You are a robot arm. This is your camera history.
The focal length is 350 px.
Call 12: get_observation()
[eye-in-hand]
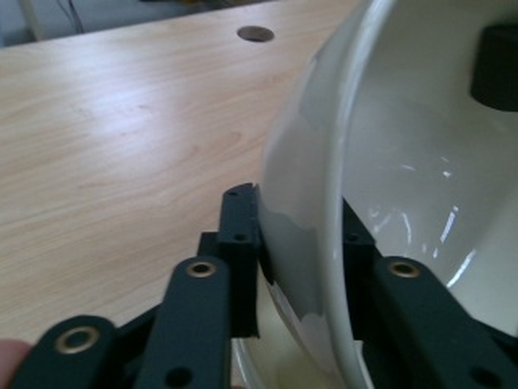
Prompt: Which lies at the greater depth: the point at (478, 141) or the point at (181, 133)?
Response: the point at (181, 133)

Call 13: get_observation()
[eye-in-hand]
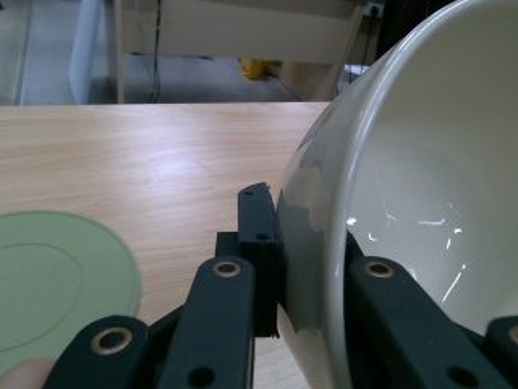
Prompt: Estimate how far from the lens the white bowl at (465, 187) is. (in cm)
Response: 15.4 centimetres or so.

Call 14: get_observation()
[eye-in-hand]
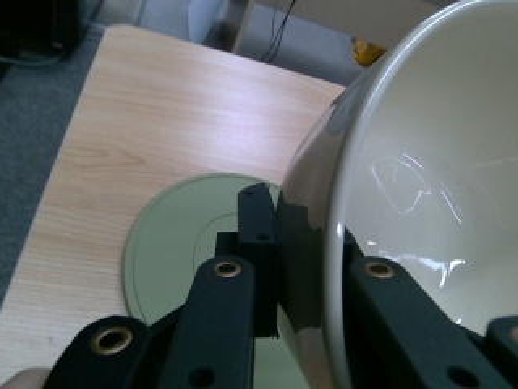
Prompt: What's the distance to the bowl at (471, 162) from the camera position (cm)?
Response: Maybe 14.9 centimetres.

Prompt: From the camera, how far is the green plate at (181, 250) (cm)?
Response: Looks like 21.2 centimetres.

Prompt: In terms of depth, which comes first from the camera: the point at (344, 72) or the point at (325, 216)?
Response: That would be the point at (325, 216).

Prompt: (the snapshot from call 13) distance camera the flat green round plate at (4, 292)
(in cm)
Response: The camera is 22.4 centimetres from the flat green round plate at (4, 292).

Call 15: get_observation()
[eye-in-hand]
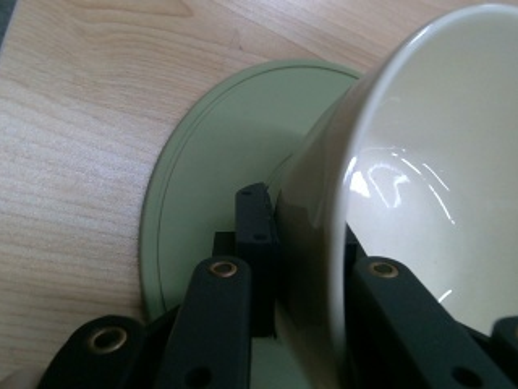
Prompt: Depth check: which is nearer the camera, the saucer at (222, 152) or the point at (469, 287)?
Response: Going with the saucer at (222, 152).

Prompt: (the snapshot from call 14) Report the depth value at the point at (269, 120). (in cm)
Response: The point at (269, 120) sits about 34.5 centimetres away.

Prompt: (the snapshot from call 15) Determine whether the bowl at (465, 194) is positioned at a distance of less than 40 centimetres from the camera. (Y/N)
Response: Y

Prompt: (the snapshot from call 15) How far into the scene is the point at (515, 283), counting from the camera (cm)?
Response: It's roughly 15.6 centimetres from the lens.

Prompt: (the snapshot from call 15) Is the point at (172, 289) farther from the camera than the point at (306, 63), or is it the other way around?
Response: The point at (306, 63) is the more distant one.

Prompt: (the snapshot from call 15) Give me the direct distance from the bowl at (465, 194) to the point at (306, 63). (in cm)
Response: approx 9.3 centimetres

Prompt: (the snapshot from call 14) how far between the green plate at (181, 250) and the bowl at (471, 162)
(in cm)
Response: That's roughly 15.7 centimetres.

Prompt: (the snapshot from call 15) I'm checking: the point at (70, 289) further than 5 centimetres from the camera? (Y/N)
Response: Y

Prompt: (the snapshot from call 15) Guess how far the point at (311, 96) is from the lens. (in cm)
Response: The camera is 15.0 centimetres from the point at (311, 96).

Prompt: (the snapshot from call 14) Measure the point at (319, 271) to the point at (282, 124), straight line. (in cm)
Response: Roughly 29.2 centimetres in a straight line.

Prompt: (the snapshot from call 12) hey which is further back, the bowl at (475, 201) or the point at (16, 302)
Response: The point at (16, 302), I'd say.

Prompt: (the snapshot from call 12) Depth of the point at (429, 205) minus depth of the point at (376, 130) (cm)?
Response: Estimated 2.2 centimetres.

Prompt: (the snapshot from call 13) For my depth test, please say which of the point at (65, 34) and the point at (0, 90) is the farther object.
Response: It's the point at (65, 34).

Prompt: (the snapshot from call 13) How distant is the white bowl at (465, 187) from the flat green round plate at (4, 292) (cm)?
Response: Somewhere around 27.5 centimetres.

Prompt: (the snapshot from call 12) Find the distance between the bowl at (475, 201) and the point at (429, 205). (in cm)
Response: roughly 2.1 centimetres

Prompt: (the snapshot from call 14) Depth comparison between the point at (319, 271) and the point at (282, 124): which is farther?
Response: The point at (282, 124), I'd say.

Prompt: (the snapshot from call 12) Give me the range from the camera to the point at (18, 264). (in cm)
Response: The camera is 21.1 centimetres from the point at (18, 264).

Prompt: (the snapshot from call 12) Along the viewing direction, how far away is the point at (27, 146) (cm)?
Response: The depth is 27.9 centimetres.

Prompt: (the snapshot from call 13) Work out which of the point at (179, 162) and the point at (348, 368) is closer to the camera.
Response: The closer one is the point at (348, 368).

